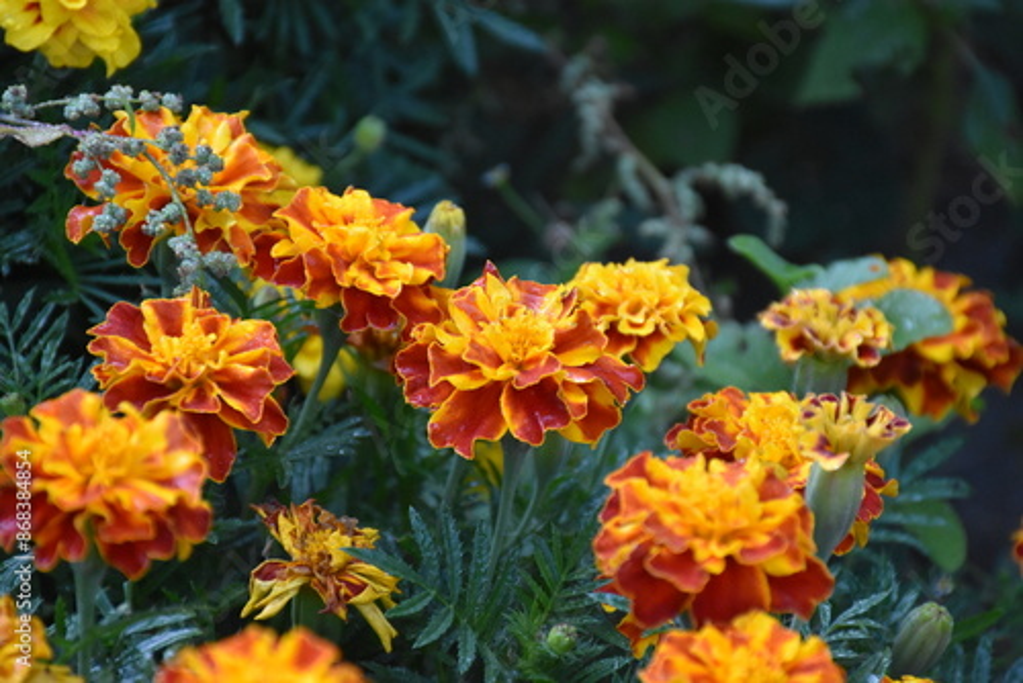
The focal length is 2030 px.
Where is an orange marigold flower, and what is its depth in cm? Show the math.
Position in the image: (514, 367)
Edge pixels: (395, 358), (643, 379)
Size in pixels = √((643 − 395)² + (379 − 358)²) = 249 px
Physical size ≈ 4.6 cm
Distance = focal length × physical size ÷ size in pixels = 2030 × 4.6 ÷ 249 = 37.5 cm
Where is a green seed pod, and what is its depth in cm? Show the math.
Position in the image: (921, 641)
Edge pixels: (899, 675), (942, 608)
Size in pixels = √((942 − 899)² + (675 − 608)²) = 80 px
Physical size ≈ 1.6 cm
Distance = focal length × physical size ÷ size in pixels = 2030 × 1.6 ÷ 80 = 40.6 cm
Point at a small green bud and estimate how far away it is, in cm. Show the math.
Position in the image: (453, 238)
Edge pixels: (445, 201), (455, 285)
Size in pixels = √((455 − 445)² + (285 − 201)²) = 85 px
Physical size ≈ 1.7 cm
Distance = focal length × physical size ÷ size in pixels = 2030 × 1.7 ÷ 85 = 40.6 cm
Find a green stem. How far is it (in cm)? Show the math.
Position in the image: (506, 497)
Edge pixels: (492, 575), (518, 440)
Size in pixels = √((518 − 492)² + (575 − 440)²) = 137 px
Physical size ≈ 2.7 cm
Distance = focal length × physical size ÷ size in pixels = 2030 × 2.7 ÷ 137 = 40.0 cm
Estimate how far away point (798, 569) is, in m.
0.34
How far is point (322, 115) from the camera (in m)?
0.61
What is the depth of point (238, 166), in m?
0.41
